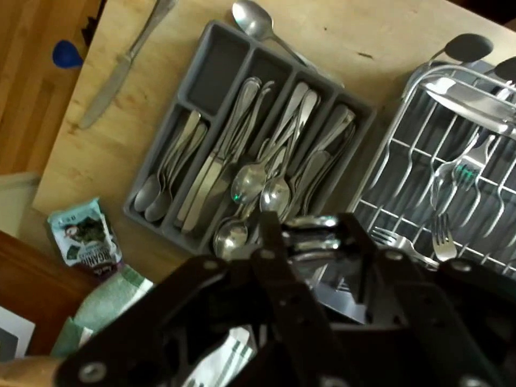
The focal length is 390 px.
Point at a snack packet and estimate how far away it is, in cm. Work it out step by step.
Pixel: (83, 236)
Edge pixels: (70, 208), (101, 274)
Apparent size = √((101 - 70)² + (274 - 208)²) = 73 px
Actual size ≈ 11.2 cm
Distance from the camera = focal length × actual size / apparent size = 390 × 11.2 / 73 = 59.8 cm
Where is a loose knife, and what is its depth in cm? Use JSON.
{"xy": [115, 83], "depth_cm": 60.1}
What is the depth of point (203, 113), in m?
0.548
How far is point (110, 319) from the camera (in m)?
0.489
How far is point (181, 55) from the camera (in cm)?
58.5
